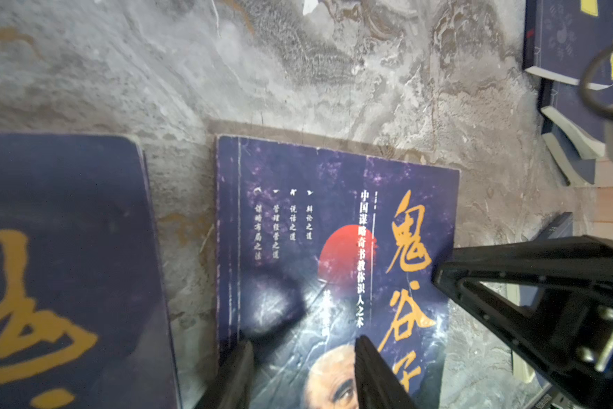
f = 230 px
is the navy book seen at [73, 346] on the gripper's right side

no

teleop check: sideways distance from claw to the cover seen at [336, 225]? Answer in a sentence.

Compared with the fingertips, the cover seen at [336, 225] sits off to the side by 1.5 centimetres to the right.

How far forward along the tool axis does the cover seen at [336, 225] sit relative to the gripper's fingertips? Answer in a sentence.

Measured along the approach axis, the fingertips are short of the cover seen at [336, 225] by 3.4 centimetres.

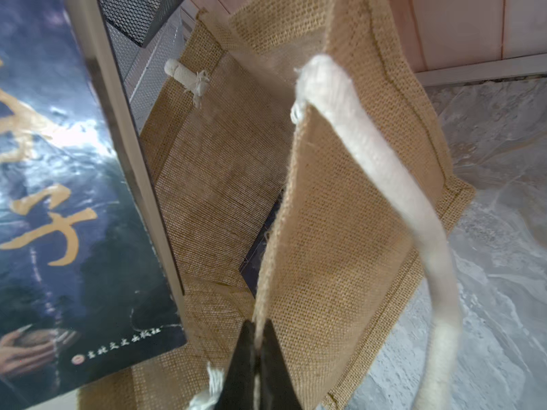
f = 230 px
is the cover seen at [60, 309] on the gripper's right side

no

